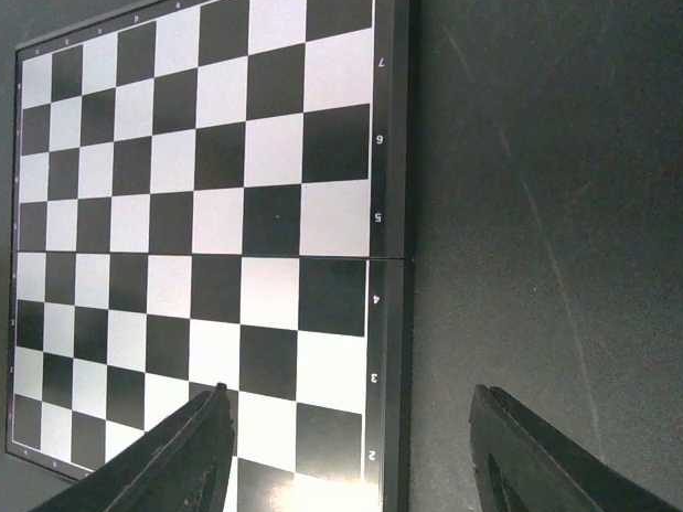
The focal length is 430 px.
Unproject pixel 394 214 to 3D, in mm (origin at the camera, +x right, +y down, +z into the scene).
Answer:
(21, -16, 173)

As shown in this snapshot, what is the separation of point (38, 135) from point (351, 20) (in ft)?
0.74

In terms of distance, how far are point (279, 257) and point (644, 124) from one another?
14.8cm

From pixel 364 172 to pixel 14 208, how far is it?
255 mm

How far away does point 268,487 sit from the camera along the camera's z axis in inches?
7.61

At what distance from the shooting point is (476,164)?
0.17 meters

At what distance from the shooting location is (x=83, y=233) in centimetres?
25.5

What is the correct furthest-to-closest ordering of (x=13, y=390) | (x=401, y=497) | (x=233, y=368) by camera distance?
(x=13, y=390)
(x=233, y=368)
(x=401, y=497)

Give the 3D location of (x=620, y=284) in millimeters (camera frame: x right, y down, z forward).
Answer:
(98, 10, 151)

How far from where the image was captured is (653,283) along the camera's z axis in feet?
0.48

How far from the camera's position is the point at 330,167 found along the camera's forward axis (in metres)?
0.18

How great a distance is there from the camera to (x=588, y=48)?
6.18 inches

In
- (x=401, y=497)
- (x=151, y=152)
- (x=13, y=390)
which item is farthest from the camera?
(x=13, y=390)

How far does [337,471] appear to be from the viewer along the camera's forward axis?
179 millimetres

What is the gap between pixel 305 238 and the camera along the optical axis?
0.618 ft

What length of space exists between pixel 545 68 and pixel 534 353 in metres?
0.11

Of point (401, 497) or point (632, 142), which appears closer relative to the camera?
point (632, 142)

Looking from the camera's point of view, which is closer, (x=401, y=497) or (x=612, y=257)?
(x=612, y=257)

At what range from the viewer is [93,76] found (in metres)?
0.26

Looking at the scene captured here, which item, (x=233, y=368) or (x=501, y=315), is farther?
(x=233, y=368)

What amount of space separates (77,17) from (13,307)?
20.0cm

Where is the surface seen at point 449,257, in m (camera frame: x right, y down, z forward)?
(0.044, 0.001, 0.177)
